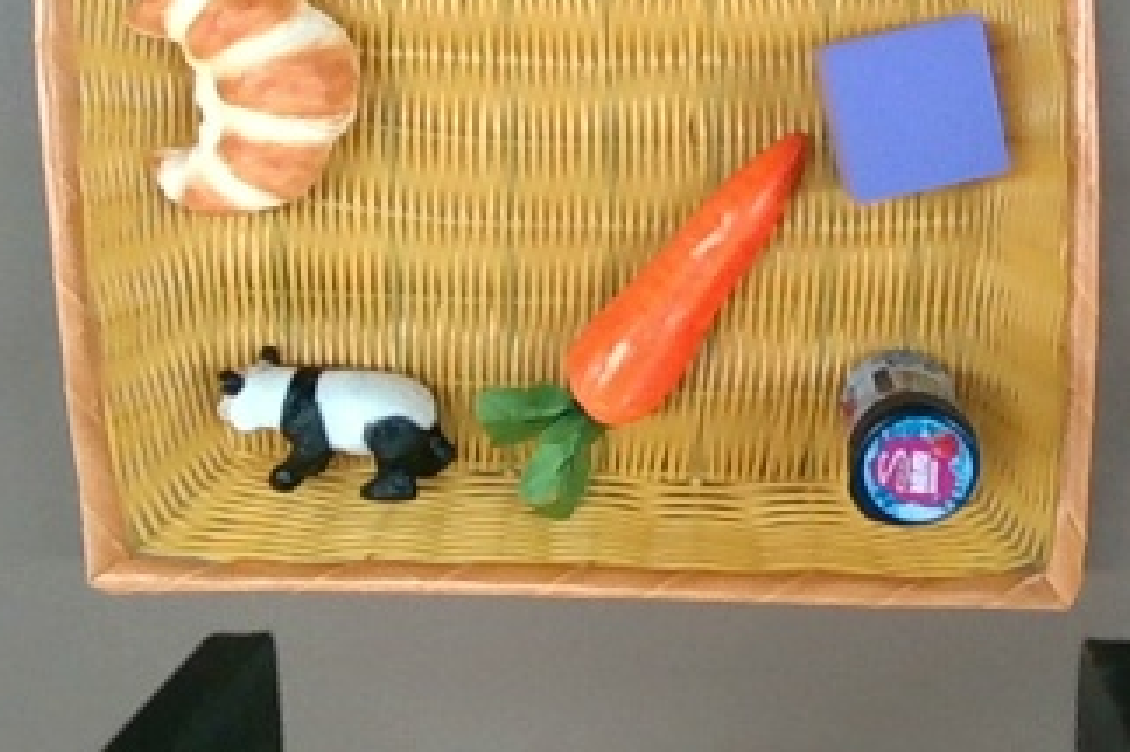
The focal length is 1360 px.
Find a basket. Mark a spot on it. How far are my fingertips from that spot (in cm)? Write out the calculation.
Where the fingertips would meet: pixel (678, 719), depth ≈ 16.4 cm
Basket: pixel (585, 43), depth ≈ 56.4 cm
Forward = object depth − fingertip depth = 56.4 − 16.4 = 40.0 cm
Right of the fingertips ≈ -6.3 cm
Down from the fingertips ≈ -13.0 cm
Total distance = √(forward² + right² + down²) = √(40.0² + (-6.3)² + (-13.0)²) = 42.5 cm
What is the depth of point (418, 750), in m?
0.609
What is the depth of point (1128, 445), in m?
0.592
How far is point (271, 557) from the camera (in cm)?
53.6
